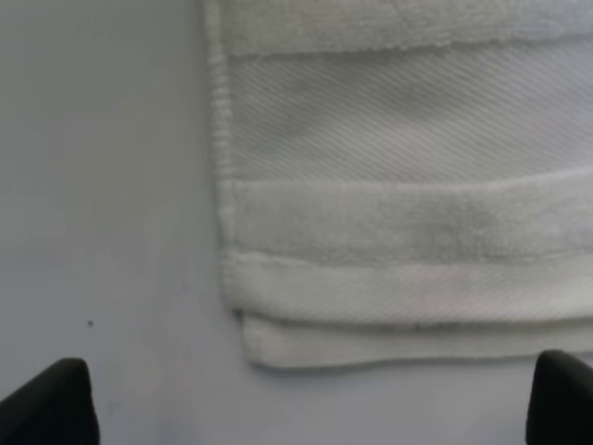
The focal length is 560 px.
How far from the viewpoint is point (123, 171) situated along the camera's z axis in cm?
15.9

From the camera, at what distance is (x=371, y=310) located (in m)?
0.162

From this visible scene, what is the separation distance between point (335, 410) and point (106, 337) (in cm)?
7.4

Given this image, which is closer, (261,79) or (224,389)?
(261,79)

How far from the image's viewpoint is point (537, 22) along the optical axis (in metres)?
0.136

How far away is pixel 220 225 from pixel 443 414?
8.8 cm

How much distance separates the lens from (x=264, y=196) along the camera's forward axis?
15.6 cm

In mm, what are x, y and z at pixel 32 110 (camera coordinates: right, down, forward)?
(-73, -31, 156)

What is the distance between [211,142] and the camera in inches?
6.05

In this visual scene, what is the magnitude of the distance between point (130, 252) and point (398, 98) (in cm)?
8.8

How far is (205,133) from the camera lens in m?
0.153

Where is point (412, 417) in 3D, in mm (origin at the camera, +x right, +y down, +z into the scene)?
(35, 59, 174)

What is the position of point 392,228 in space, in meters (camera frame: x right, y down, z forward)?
(0.026, 0.001, 0.154)

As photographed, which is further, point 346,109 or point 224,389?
point 224,389

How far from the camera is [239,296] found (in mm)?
165

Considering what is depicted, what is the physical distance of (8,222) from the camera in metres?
0.167

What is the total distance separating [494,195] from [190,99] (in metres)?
0.084

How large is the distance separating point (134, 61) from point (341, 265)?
78 millimetres

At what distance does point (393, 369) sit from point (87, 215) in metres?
0.100

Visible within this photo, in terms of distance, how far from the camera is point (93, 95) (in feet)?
0.502

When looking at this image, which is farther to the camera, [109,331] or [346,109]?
[109,331]
